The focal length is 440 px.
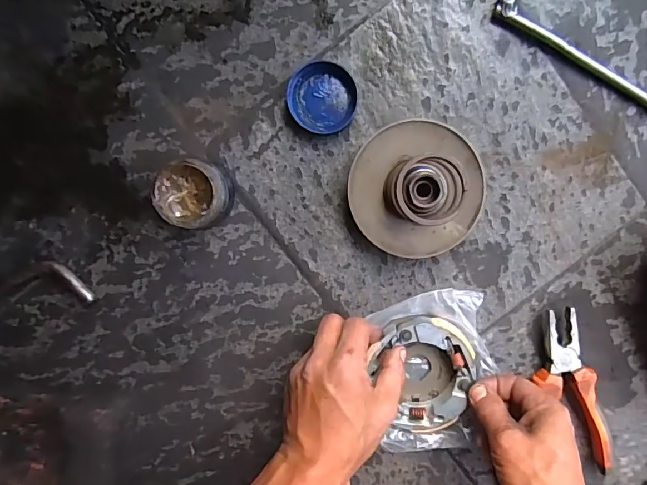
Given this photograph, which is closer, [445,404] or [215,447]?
[445,404]

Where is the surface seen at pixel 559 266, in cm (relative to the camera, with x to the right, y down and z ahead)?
(22.7, 2.3, 40.3)

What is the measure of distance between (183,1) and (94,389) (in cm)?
36.5

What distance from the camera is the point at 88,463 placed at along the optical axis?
397 millimetres

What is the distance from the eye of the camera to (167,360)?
17.24 inches

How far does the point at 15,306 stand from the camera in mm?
439

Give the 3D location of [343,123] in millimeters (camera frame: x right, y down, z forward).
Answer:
(19, -107, 393)

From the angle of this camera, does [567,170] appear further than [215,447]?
No

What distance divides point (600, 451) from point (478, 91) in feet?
1.203

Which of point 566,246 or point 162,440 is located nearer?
point 566,246

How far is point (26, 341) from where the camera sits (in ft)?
1.461

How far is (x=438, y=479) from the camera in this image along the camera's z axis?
440mm

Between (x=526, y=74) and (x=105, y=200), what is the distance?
0.401 meters

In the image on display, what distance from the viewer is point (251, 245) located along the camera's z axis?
42.1 cm

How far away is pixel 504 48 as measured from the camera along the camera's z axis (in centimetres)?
38.1

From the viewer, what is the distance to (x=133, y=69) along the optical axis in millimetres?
407

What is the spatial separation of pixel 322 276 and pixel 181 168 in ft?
0.519

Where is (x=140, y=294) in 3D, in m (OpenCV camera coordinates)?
(-0.171, 0.049, 0.431)

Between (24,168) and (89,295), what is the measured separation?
12.8cm

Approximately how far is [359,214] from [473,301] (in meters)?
0.134

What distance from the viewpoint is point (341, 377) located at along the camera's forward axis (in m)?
0.338
